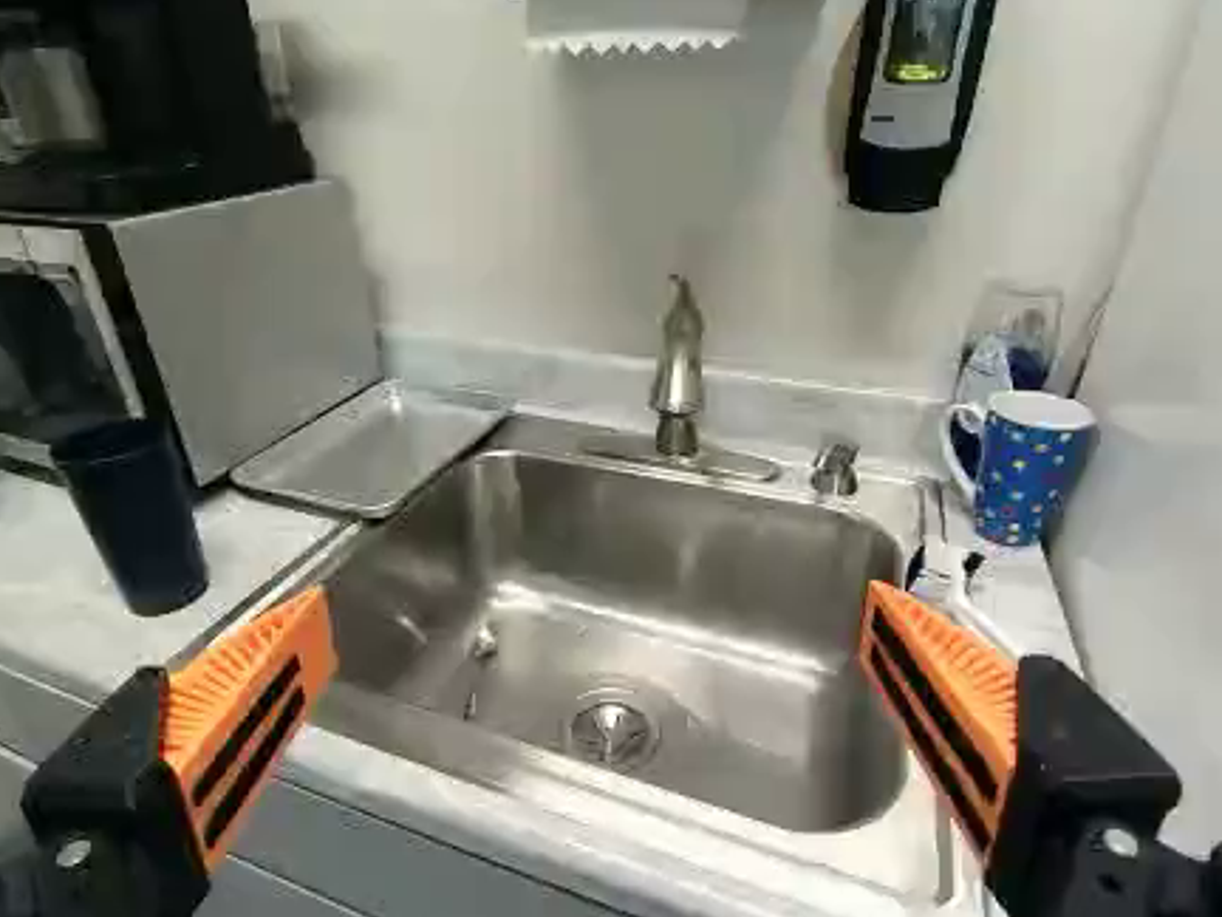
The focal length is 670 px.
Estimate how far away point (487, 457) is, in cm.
86.5
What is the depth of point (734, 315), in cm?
84.7
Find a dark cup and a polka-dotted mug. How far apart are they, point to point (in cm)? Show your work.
Dark cup: pixel (123, 465), depth ≈ 53.3 cm
Polka-dotted mug: pixel (1033, 434), depth ≈ 61.0 cm
Offset in the image plane ≈ 78.0 cm
Depth offset = 61.0 − 53.3 = 7.7 cm
Straight-line distance = √(offset in the image plane² + depth offset²) = √(78.0² + 7.7²) = 78.4 cm
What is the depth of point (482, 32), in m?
0.80
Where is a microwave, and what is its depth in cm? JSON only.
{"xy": [216, 321], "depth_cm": 72.6}
